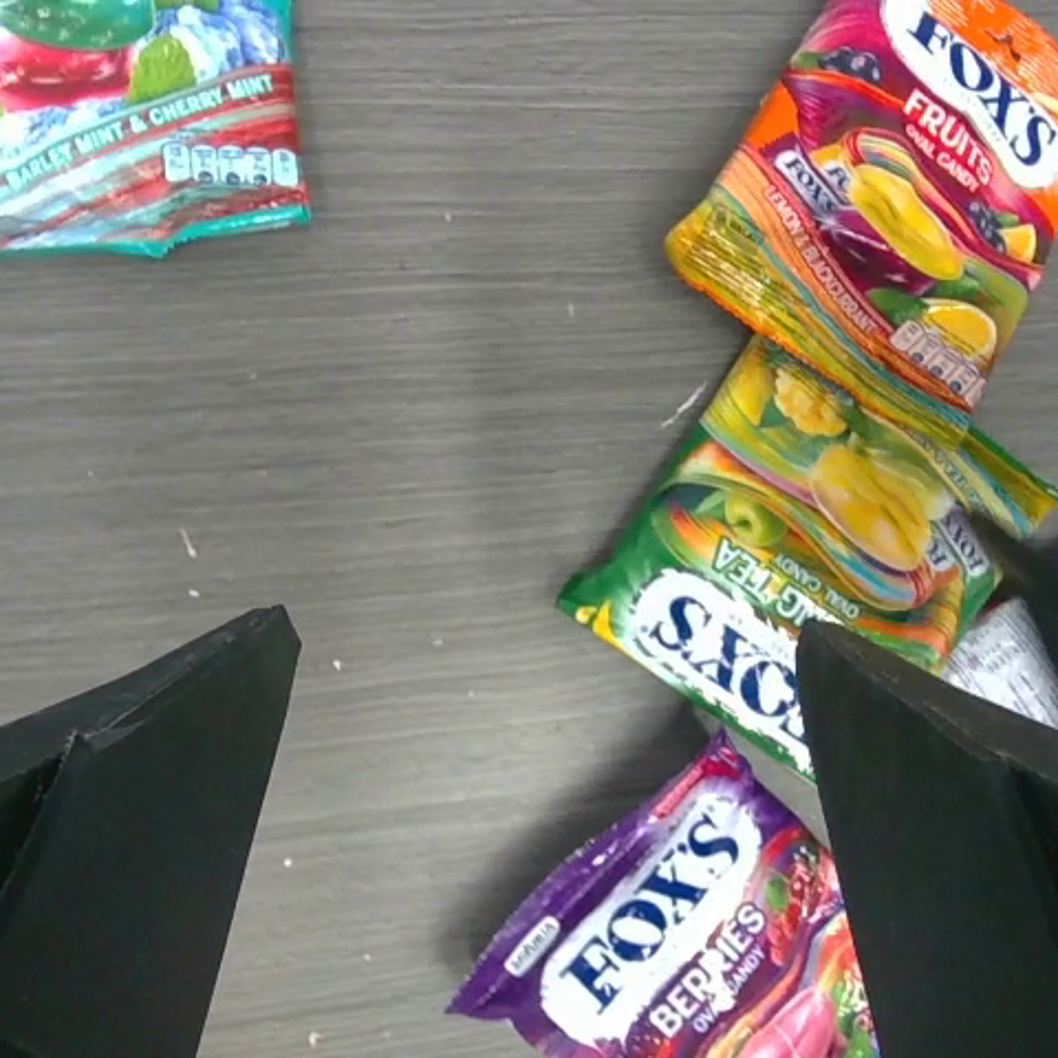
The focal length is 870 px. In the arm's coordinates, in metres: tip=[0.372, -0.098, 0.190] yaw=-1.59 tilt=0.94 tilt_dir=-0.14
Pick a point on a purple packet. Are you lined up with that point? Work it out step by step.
Purple packet: pixel (688, 937)
Going straight down, the gripper lands at: (472, 600)
Gap right in the picture ≈ 0.074 m
Gap up in the picture ≈ -0.116 m
Picture right, in the arm's axes = (cos(yaw), sin(yaw)) = (cos(-1.59), sin(-1.59)) = (-0.019, -1.000)
Picture up, in the arm's axes = (-sin(yaw), cos(yaw)) = (1.000, -0.019)
Move = gap right * picture right + gap up * picture up = 0.074 * (-0.019, -1.000) + (-0.116) * (1.000, -0.019) = (-0.117, -0.072) m
Goal = tip + move = (0.372, -0.098) + (-0.117, -0.072) = (0.255, -0.170) m
Distance to move = sqrt((-0.117)^2 + (-0.072)^2) = 0.137 m
Lined up (within 0.02 m)? 0.137 >= 0.02, so no
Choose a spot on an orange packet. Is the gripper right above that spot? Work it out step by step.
Orange packet: pixel (878, 225)
Going straight down, the gripper lands at: (472, 600)
Gap right in the picture ≈ 0.134 m
Gap up in the picture ≈ 0.132 m
Picture right, in the arm's axes = (cos(yaw), sin(yaw)) = (cos(-1.59), sin(-1.59)) = (-0.019, -1.000)
Picture up, in the arm's axes = (-sin(yaw), cos(yaw)) = (1.000, -0.019)
Move = gap right * picture right + gap up * picture up = 0.134 * (-0.019, -1.000) + 0.132 * (1.000, -0.019) = (0.129, -0.137) m
Goal = tip + move = (0.372, -0.098) + (0.129, -0.137) = (0.501, -0.235) m
Distance to move = sqrt(0.129^2 + (-0.137)^2) = 0.188 m
Lined up (within 0.02 m)? 0.188 >= 0.02, so no
